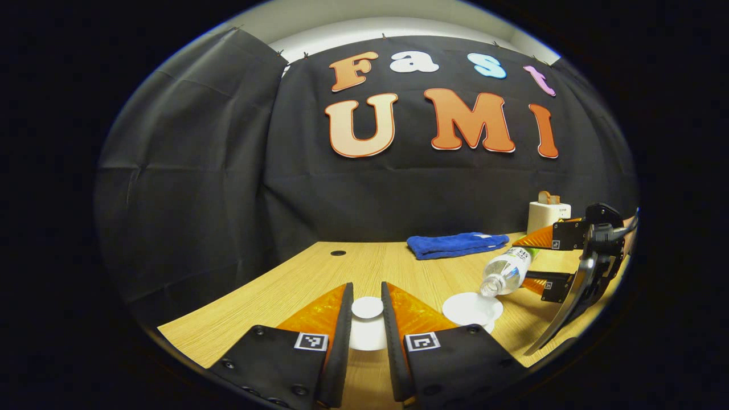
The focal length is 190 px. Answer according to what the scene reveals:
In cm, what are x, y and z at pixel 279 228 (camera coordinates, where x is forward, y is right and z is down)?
(83.8, -42.6, 11.2)

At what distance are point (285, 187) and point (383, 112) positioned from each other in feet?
1.98

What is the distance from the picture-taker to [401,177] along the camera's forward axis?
28.70 inches

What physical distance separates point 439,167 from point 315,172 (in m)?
0.55

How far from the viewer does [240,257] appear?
566mm

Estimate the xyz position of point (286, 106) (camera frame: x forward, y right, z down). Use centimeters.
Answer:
(77.9, -42.5, -62.6)

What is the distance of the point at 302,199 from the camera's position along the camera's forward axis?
820 mm

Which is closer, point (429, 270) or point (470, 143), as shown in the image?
point (429, 270)

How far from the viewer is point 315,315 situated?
0.303 ft

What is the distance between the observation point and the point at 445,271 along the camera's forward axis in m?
0.45

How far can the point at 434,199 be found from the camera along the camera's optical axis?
0.71m

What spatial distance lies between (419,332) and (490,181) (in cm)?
76.7

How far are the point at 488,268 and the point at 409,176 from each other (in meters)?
0.54

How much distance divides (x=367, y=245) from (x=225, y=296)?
1.958ft

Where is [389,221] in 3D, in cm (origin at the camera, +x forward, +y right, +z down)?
(76.7, 10.6, 6.3)

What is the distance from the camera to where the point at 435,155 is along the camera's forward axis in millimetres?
678

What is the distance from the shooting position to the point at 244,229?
0.61m

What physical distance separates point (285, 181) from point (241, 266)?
484 mm

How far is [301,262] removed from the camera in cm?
56.8

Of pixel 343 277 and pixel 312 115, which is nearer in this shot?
pixel 343 277

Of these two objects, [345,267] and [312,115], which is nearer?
[345,267]
